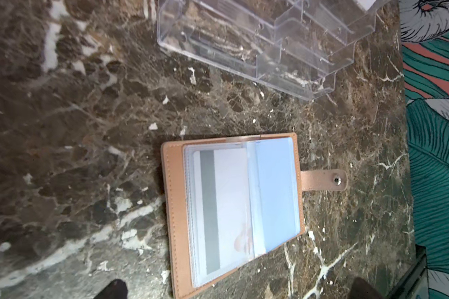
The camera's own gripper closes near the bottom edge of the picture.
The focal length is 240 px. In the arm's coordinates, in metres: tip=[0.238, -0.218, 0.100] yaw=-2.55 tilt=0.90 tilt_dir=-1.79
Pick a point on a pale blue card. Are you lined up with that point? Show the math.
Pale blue card: pixel (277, 191)
Spot straight below the gripper: (140, 247)
Offset right in the picture ≈ 0.127 m
Offset up in the picture ≈ 0.031 m
Picture right, in the arm's axes = (cos(yaw), sin(yaw)) = (cos(-2.55), sin(-2.55)) = (-0.830, -0.558)
Picture up, in the arm's axes = (-sin(yaw), cos(yaw)) = (0.558, -0.830)
Move = offset right × picture right + offset up × picture up = 0.127 × (-0.830, -0.558) + 0.031 × (0.558, -0.830) = (-0.088, -0.097) m
New position = tip + move = (0.238, -0.218) + (-0.088, -0.097) = (0.150, -0.315) m
Distance to move = √((-0.088)² + (-0.097)²) = 0.131 m
Lined up (within 0.02 m)? 0.131 ≥ 0.02, so no
